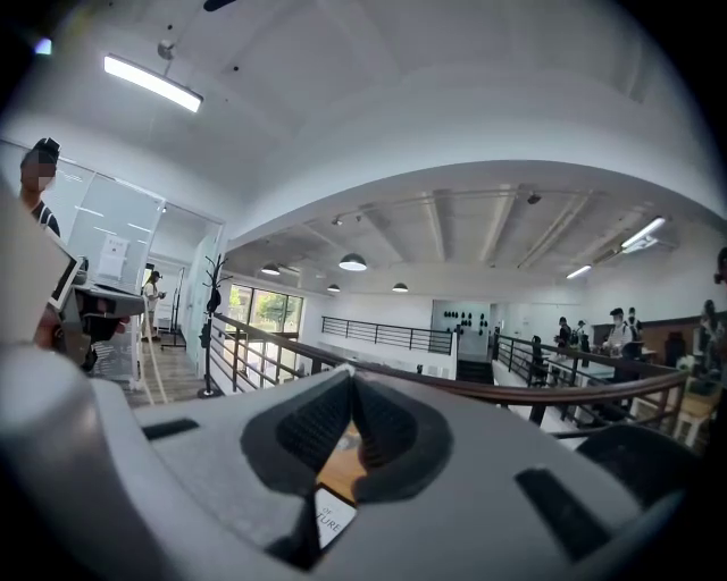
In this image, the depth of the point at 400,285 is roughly 18.7 feet.
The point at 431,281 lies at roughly 20.8 feet from the camera.
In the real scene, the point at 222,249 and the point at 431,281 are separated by 21.3 feet, point to point.
